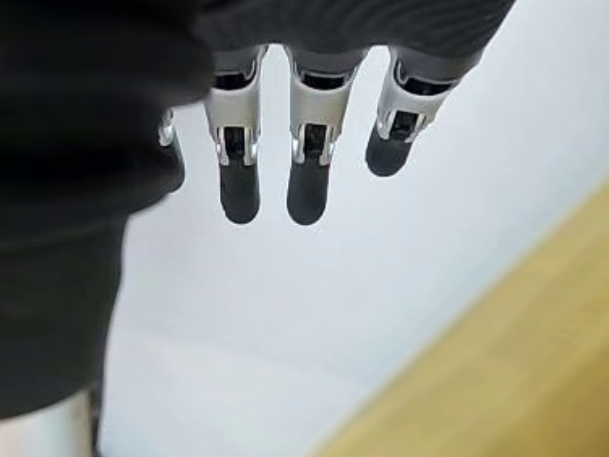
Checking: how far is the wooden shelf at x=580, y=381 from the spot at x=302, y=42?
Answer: Approx. 15.5 cm.
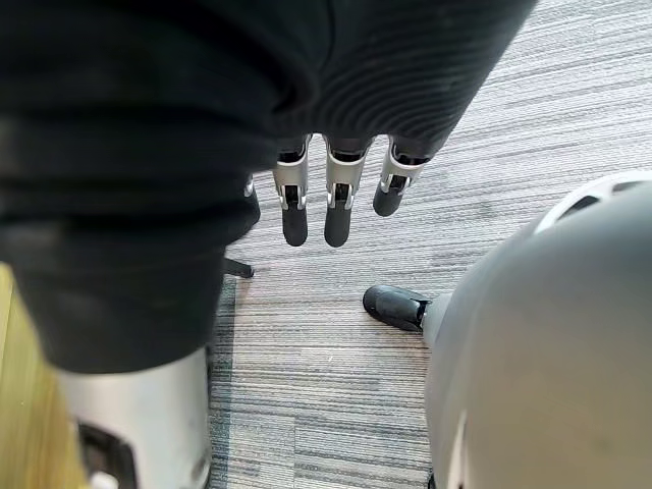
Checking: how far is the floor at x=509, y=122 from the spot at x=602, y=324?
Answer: Approx. 56.5 cm.
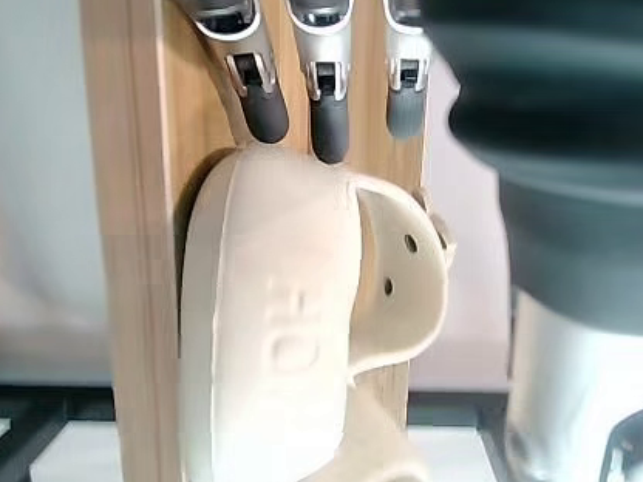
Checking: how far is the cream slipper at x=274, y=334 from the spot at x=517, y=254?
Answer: Approx. 4.8 cm.
